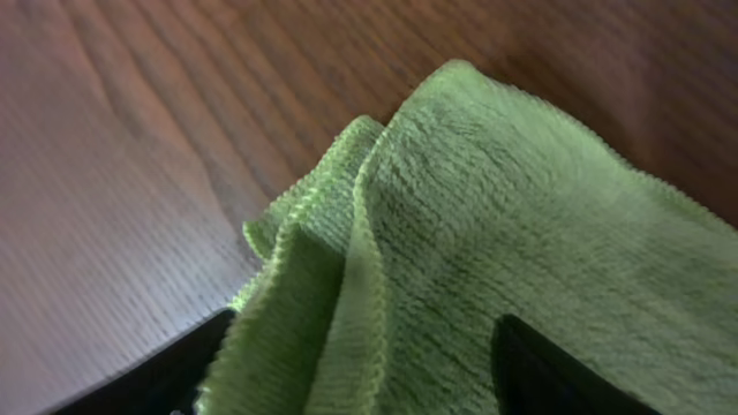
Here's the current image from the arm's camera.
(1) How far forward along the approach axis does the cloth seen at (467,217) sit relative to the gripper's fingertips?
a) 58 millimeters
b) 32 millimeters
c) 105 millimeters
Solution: b)
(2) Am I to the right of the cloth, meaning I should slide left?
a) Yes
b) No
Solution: b)
